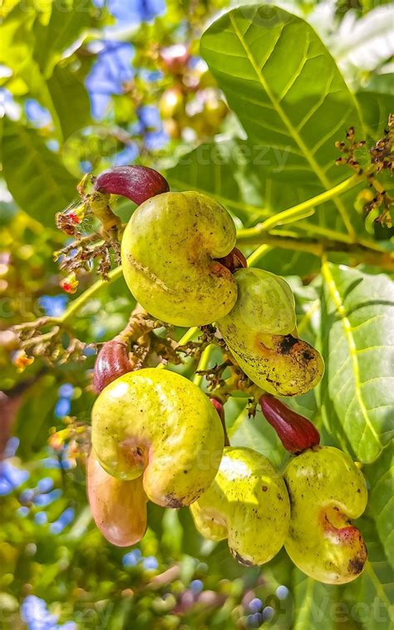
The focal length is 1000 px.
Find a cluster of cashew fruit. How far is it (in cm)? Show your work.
Position in the image: (191, 426)
Edges: (131, 167), (317, 579)
Apparent size = sqrt((317 - 131)**2 + (579 - 167)**2) = 452 px
Actual size ~ 11.9 cm
Depth = focal length * actual size / apparent size = 1000 * 11.9 / 452 = 26.3 cm
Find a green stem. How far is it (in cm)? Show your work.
Position in the image: (300, 209)
Edges: (238, 239), (361, 179)
Apparent size = sqrt((361 - 238)**2 + (239 - 179)**2) = 137 px
Actual size ~ 4.4 cm
Depth = focal length * actual size / apparent size = 1000 * 4.4 / 137 = 32.1 cm
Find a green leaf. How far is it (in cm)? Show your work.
Position in the image: (283, 88)
Edges: (233, 10), (339, 179)
Apparent size = sqrt((339 - 233)**2 + (179 - 10)**2) = 199 px
Actual size ~ 6.7 cm
Depth = focal length * actual size / apparent size = 1000 * 6.7 / 199 = 33.7 cm
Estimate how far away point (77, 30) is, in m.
0.409
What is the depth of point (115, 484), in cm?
26.9
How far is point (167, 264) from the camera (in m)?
0.253
